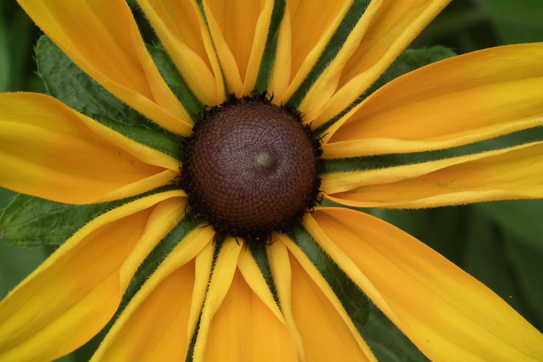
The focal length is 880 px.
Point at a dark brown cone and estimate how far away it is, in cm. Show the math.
Location: (251, 168)
Endpoints: (209, 111), (292, 226)
Size in pixels = sqrt((292 - 209)**2 + (226 - 111)**2) = 142 px
Physical size ~ 1.9 cm
Distance from the camera = focal length * physical size / size in pixels = 880 * 1.9 / 142 = 11.8 cm
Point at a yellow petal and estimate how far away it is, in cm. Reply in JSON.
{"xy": [61, 297], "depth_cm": 10.5}
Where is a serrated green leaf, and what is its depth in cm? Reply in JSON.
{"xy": [52, 218], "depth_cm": 11.4}
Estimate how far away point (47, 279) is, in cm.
10.3
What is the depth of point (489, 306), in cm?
11.2
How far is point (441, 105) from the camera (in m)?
0.118
